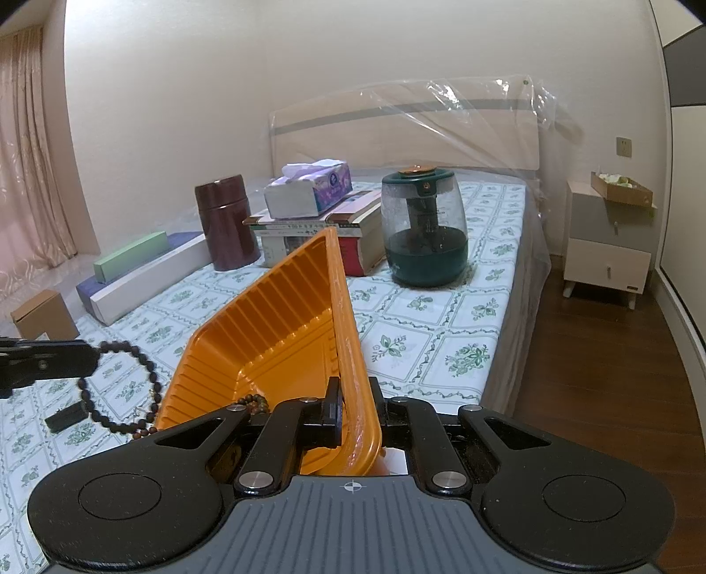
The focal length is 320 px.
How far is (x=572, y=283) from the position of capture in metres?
1.22

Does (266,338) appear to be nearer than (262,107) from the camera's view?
Yes

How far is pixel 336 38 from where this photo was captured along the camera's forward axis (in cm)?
141.9

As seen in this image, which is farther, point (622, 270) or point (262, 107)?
point (262, 107)

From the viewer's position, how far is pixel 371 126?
1552mm

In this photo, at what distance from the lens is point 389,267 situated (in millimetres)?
536

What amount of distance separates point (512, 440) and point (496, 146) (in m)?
1.55

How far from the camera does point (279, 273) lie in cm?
32.7

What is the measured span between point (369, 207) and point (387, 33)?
1.51 meters

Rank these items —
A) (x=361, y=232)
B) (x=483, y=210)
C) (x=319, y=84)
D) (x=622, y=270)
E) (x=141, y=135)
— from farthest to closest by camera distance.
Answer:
(x=319, y=84) > (x=141, y=135) > (x=622, y=270) > (x=483, y=210) > (x=361, y=232)

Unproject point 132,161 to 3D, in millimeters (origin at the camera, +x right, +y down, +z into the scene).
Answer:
(-1023, -670, 1173)

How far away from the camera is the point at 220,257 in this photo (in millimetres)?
651

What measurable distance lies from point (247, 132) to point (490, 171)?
1412 mm

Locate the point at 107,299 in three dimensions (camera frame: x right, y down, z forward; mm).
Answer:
(-481, -12, 516)

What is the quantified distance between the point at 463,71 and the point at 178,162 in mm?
1489

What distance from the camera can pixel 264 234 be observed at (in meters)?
0.58

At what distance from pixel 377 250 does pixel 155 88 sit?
1535 mm

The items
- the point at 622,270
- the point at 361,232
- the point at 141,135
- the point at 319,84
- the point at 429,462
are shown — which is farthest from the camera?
the point at 319,84

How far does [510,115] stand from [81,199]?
1.97m

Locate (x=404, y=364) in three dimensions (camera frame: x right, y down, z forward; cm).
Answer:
(5.4, 6.1, 33.3)

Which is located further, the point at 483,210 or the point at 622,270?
the point at 622,270

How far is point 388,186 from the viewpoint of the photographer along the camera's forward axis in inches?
16.93

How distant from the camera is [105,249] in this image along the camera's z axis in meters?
1.17
